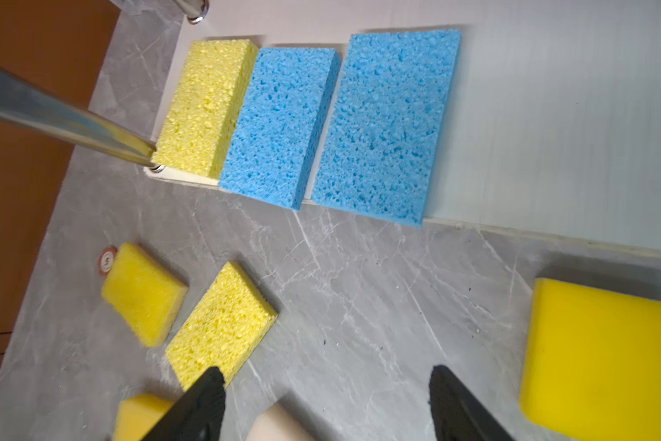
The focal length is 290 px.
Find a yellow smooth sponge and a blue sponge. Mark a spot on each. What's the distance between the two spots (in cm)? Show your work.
Yellow smooth sponge: pixel (608, 364), depth ≈ 17.1 cm
Blue sponge: pixel (380, 144), depth ≈ 19.0 cm
Offset across the image ≈ 18.1 cm
Depth offset = 19.0 - 17.1 = 1.9 cm
Distance = √(offset across the image² + depth offset²) = √(18.1² + 1.9²) = 18.2 cm
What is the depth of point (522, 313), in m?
0.212
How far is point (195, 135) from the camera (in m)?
0.262
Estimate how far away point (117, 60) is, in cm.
49.1
